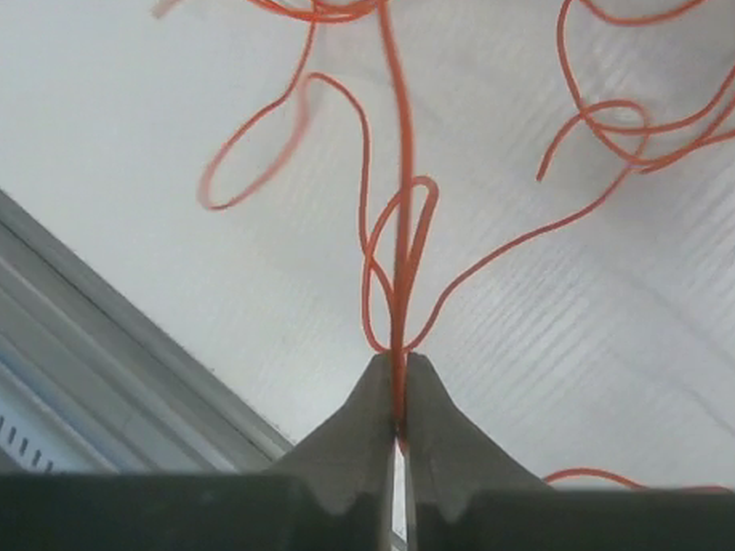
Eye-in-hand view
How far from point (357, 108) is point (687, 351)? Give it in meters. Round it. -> 0.17 meters
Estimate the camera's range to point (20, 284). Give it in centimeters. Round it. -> 38 centimeters
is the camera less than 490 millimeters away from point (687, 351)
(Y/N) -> Y
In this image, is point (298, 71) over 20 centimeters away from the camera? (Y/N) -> Y
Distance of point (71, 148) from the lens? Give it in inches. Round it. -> 13 inches
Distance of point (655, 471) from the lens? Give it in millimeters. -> 257 millimeters
